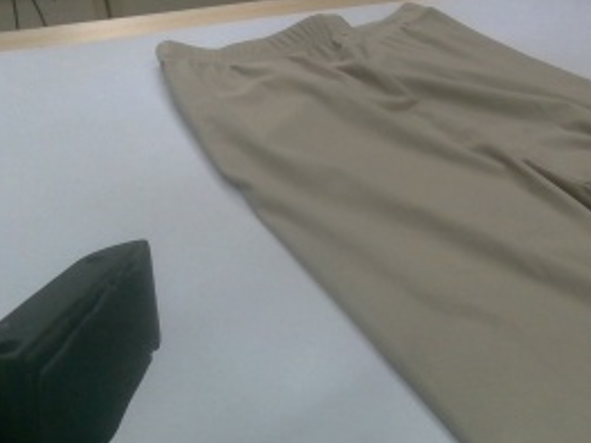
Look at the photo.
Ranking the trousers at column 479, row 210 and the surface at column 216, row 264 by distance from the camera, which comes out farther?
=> the trousers at column 479, row 210
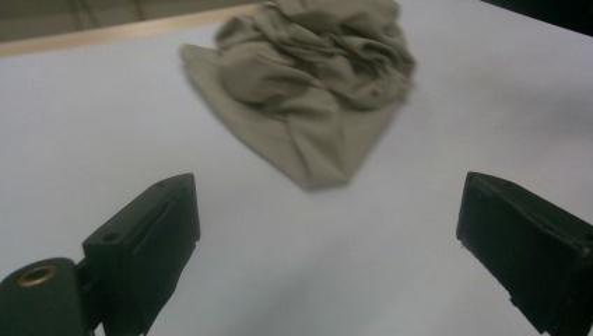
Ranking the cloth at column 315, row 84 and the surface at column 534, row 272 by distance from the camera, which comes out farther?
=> the cloth at column 315, row 84
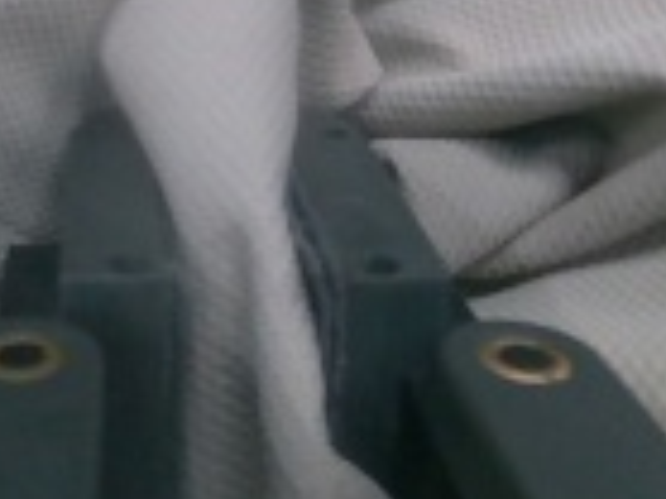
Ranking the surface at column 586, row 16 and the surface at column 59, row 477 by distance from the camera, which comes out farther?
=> the surface at column 586, row 16
